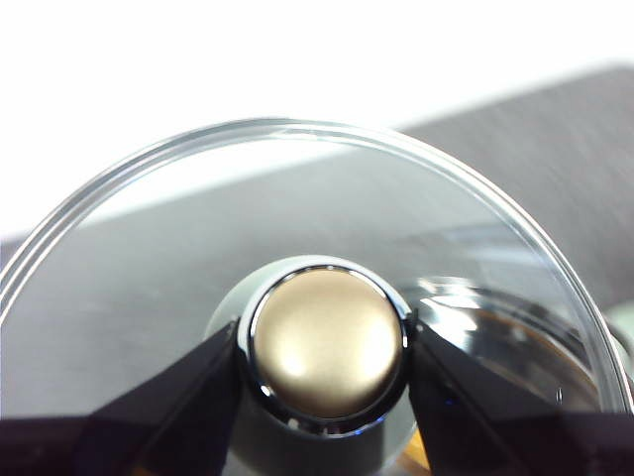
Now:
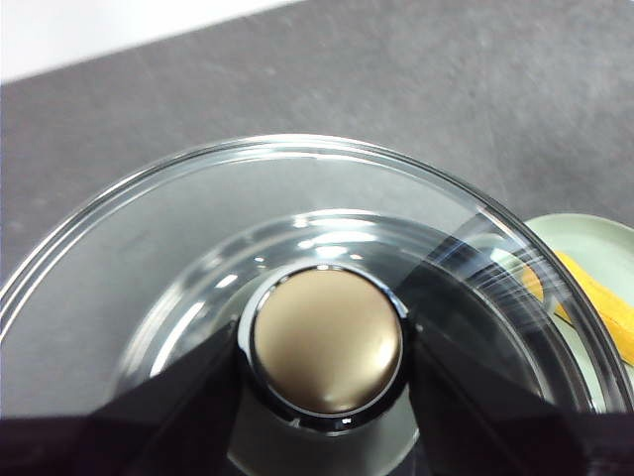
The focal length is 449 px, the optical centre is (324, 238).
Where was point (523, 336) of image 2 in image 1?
[573, 351]
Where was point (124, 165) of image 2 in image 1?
[281, 244]
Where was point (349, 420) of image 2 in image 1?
moved
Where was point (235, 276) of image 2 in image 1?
hidden
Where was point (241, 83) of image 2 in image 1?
[371, 187]
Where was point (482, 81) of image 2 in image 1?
[584, 187]
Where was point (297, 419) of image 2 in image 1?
moved
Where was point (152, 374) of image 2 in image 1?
on the gripper
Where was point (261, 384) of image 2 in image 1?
moved
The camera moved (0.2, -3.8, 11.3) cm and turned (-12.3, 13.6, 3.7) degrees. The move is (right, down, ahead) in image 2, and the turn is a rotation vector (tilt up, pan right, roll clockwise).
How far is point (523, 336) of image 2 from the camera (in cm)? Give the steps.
Same point in image 1: (573, 351)
Lens distortion: small
Without the rotation = (573, 351) rotated by (12.3, -13.6, -3.7) degrees = (446, 235)
Shift in y = 235 - 336 = -101 px
Pixels from centre = 235 - 238 = -3 px
Depth = (focal length * move down - pixels from centre * move ahead) / shift = (449 * (-3.8) - (-3) * 11.3) / (-101) = (-1706.2 - (-33.9)) / (-101) = -1672.3 / (-101) = 16.6 cm
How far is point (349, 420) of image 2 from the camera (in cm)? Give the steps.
Same point in image 1: it moved, so can't triangulate
Depth: about 10.8 cm
